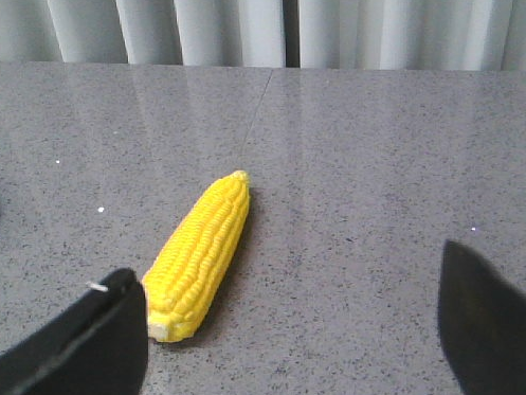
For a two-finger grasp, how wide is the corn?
1.8 inches
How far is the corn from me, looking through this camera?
13.5 inches
